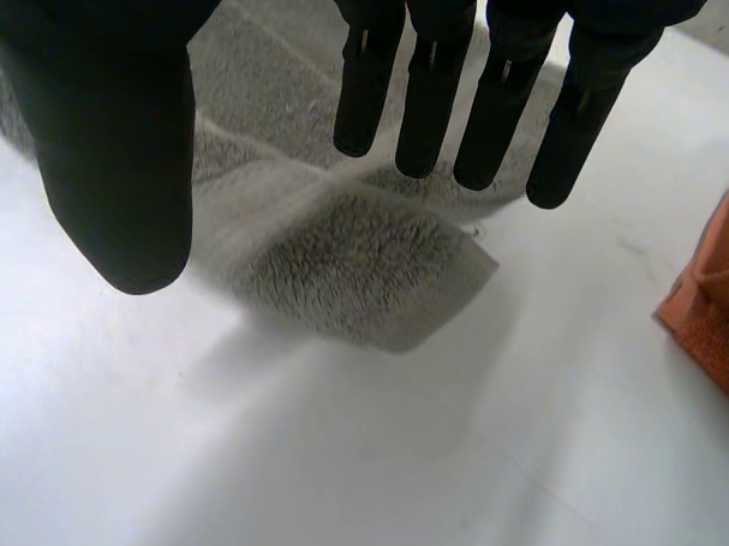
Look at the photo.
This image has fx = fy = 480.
**nearer the camera? the spot at (x=64, y=276) or the spot at (x=13, y=538)**
the spot at (x=13, y=538)

**How far does the spot at (x=366, y=441) lie from the point of view of this shot in meters?**
0.166 metres

**Estimate how far from the lens the spot at (x=627, y=253) is. [meters]**
0.259 metres

**In this photo, does the spot at (x=351, y=288) lie less than 0.3 metres from the point the shot was taken from? Return a boolean.**
true

**Tell me the distance from the viewpoint to the spot at (x=605, y=323). [meters]**
0.225 metres

